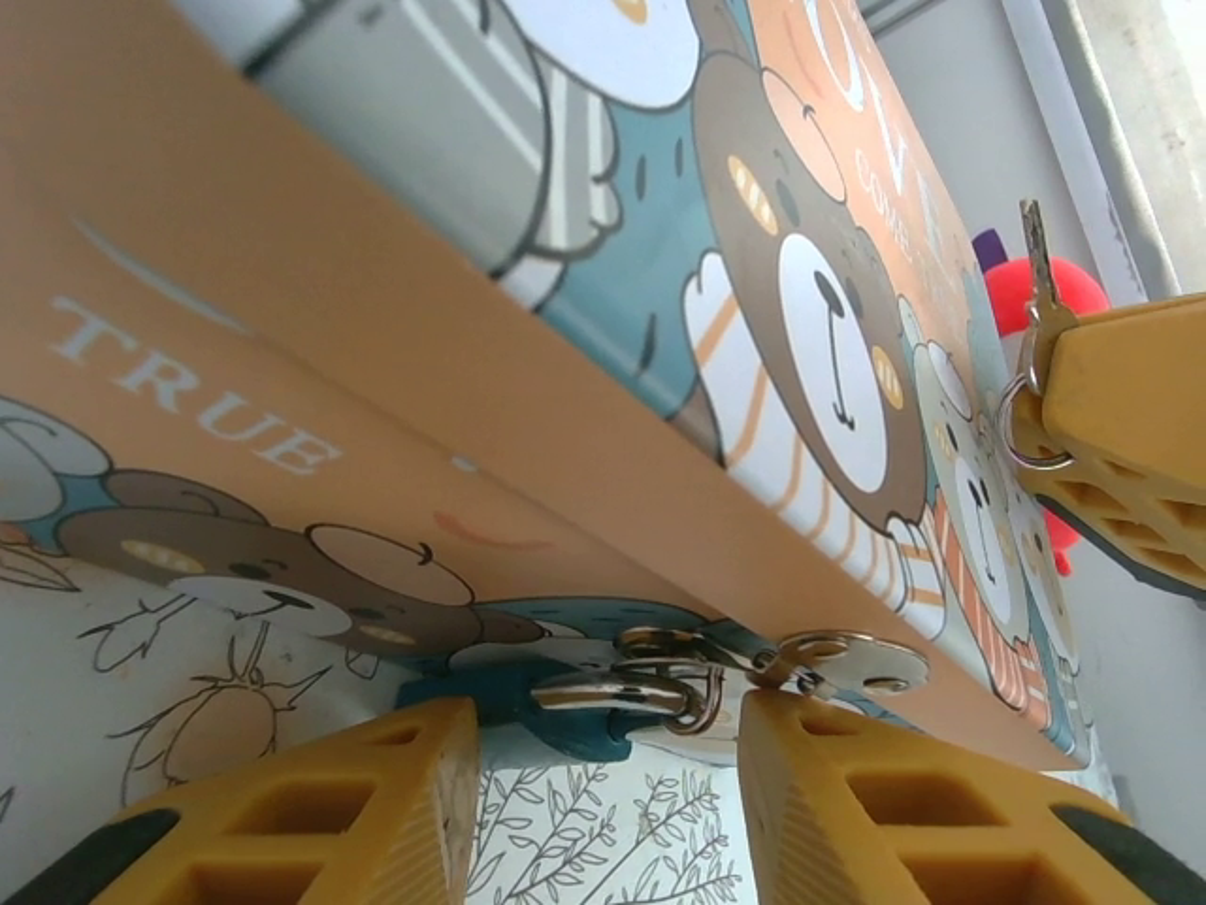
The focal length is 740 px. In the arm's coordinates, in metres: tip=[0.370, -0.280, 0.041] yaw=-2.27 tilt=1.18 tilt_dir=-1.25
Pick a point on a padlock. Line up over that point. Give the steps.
Padlock: at (592, 732)
Spot straight below the gripper: (610, 729)
Gap right in the image ≈ 0.004 m
Gap up in the image ≈ 0.000 m
Image right, in the arm's axes = (cos(yaw), sin(yaw)) = (cos(-2.27), sin(-2.27)) = (-0.644, -0.765)
Image up, in the arm's axes = (-sin(yaw), cos(yaw)) = (0.765, -0.644)
Move = gap right × image right + gap up × image up = 0.004 × (-0.644, -0.765) + 0.000 × (0.765, -0.644) = (-0.003, -0.003) m
Goal = tip + move = (0.370, -0.280) + (-0.003, -0.003) = (0.367, -0.283) m
Length of the move = √((-0.003)² + (-0.003)²) = 0.004 m
Lined up to begin with (within 0.02 m)? 0.004 < 0.02, so yes
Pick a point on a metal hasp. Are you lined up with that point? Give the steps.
Metal hasp: at (848, 664)
Spot straight below the gripper: (610, 729)
Gap right in the image ≈ -0.003 m
Gap up in the image ≈ 0.004 m
Image right, in the arm's axes = (cos(yaw), sin(yaw)) = (cos(-2.27), sin(-2.27)) = (-0.644, -0.765)
Image up, in the arm's axes = (-sin(yaw), cos(yaw)) = (0.765, -0.644)
Move = gap right × image right + gap up × image up = -0.003 × (-0.644, -0.765) + 0.004 × (0.765, -0.644) = (0.005, 0.000) m
Goal = tip + move = (0.370, -0.280) + (0.005, 0.000) = (0.375, -0.280) m
Length of the move = √(0.005² + 0.000²) = 0.005 m
Lined up (within 0.02 m)? 0.005 < 0.02, so yes
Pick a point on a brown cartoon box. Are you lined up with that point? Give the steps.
Brown cartoon box: at (377, 359)
Spot straight below the gripper: (610, 729)
Gap right in the image ≈ -0.058 m
Gap up in the image ≈ 0.014 m
Image right, in the arm's axes = (cos(yaw), sin(yaw)) = (cos(-2.27), sin(-2.27)) = (-0.644, -0.765)
Image up, in the arm's axes = (-sin(yaw), cos(yaw)) = (0.765, -0.644)
Move = gap right × image right + gap up × image up = -0.058 × (-0.644, -0.765) + 0.014 × (0.765, -0.644) = (0.048, 0.035) m
Goal = tip + move = (0.370, -0.280) + (0.048, 0.035) = (0.418, -0.245) m
Length of the move = √(0.048² + 0.035²) = 0.059 m
Lined up (within 0.02 m)? 0.059 ≥ 0.02, so no
